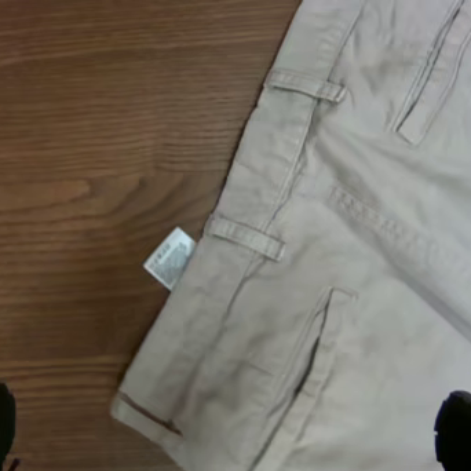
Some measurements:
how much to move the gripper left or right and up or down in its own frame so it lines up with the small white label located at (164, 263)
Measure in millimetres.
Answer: 44 mm left and 74 mm down
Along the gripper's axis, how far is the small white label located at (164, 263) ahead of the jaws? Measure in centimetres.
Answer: 20.5 cm
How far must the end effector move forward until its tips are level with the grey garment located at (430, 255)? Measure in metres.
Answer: 0.206 m
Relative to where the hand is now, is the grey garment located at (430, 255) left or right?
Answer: right
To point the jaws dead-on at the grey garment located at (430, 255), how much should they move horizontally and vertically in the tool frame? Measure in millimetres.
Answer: 140 mm right and 68 mm down
